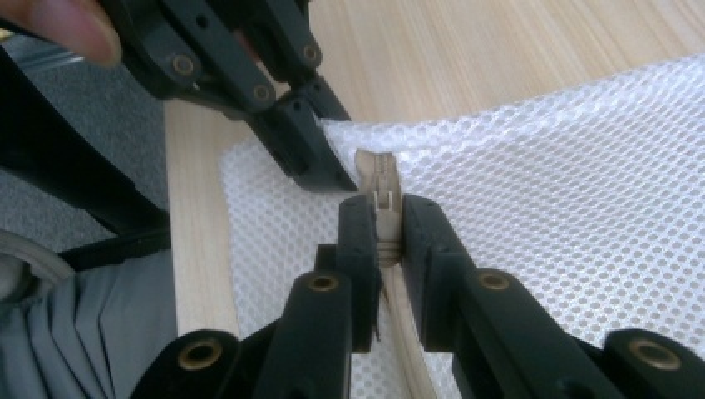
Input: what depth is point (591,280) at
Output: Around 14 cm.
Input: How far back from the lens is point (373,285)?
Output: Around 7 cm.
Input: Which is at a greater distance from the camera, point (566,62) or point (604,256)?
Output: Point (566,62).
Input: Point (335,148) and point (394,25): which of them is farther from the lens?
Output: Point (394,25).
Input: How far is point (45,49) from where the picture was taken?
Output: Around 104 cm.
